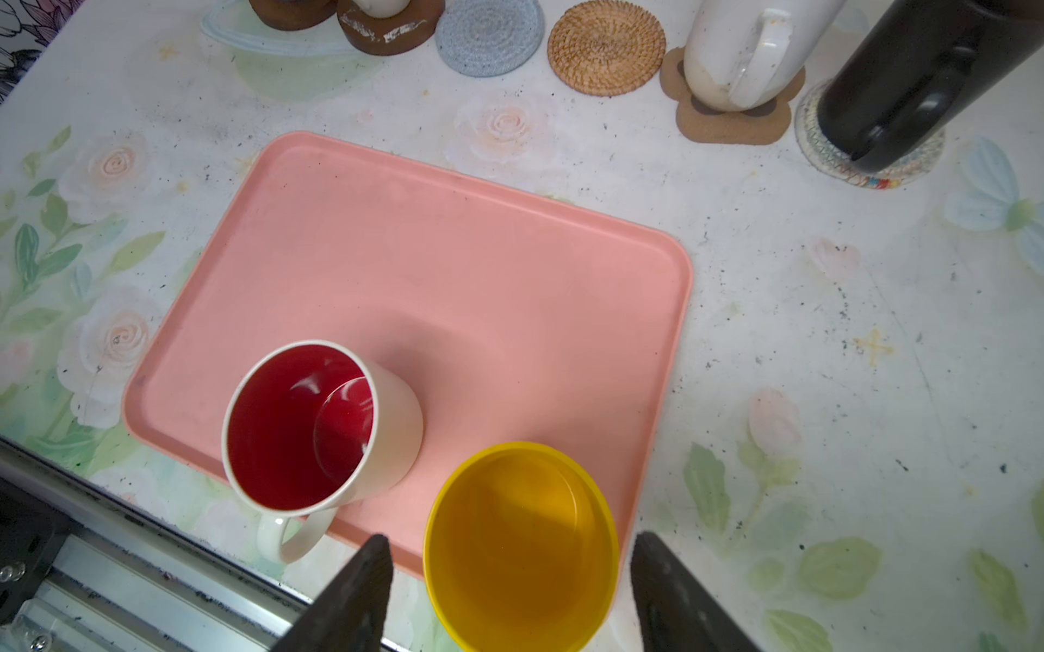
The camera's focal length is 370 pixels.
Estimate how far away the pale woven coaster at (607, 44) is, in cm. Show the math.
True size ≈ 10.7 cm
Opposite edges: (547, 48), (665, 48)
Size in pixels = 665 − 547 = 118 px
Distance = focal length × true size / size in pixels = 370 × 10.7 / 118 = 33.6 cm
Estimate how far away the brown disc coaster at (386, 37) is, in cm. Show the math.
True size ≈ 9.3 cm
Opposite edges: (341, 27), (435, 27)
Size in pixels = 435 − 341 = 94 px
Distance = focal length × true size / size in pixels = 370 × 9.3 / 94 = 36.6 cm
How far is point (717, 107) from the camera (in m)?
0.30
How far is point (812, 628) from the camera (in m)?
0.22
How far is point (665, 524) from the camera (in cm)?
24.0
